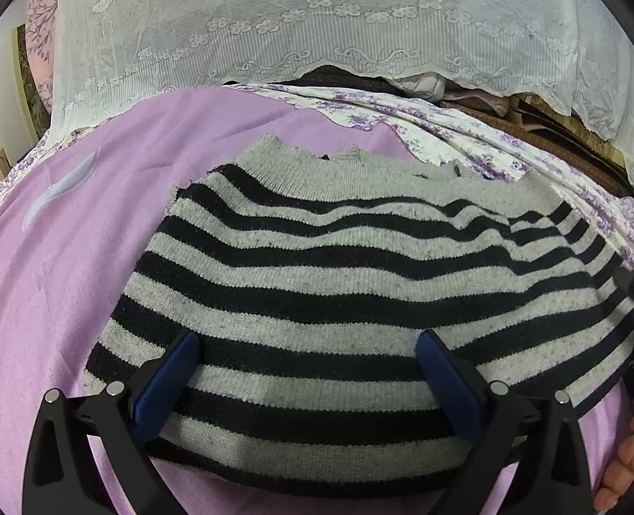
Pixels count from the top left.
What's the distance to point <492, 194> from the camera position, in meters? 0.202 meters
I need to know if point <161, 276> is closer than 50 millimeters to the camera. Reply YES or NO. NO
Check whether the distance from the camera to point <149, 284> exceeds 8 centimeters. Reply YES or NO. YES
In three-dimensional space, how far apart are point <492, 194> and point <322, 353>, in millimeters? 214 millimeters
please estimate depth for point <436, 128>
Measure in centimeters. 29.7 centimeters
